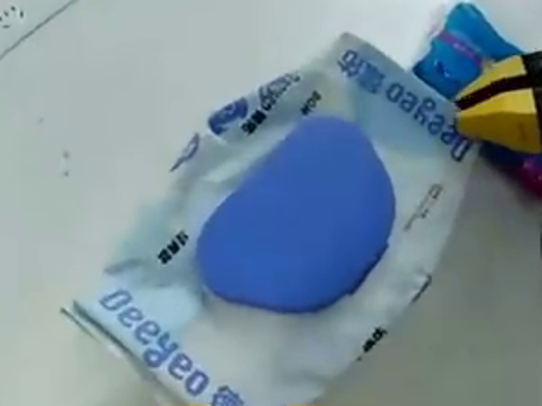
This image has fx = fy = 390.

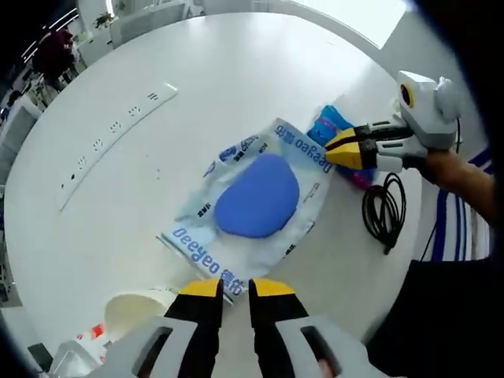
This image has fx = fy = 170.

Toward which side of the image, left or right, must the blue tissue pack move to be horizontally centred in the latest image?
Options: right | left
left
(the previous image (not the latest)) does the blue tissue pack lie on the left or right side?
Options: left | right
right
